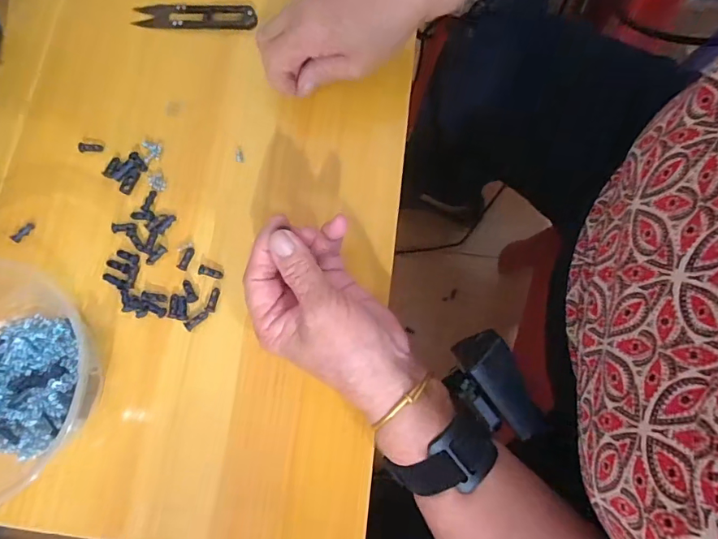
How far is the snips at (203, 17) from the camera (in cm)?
37.4
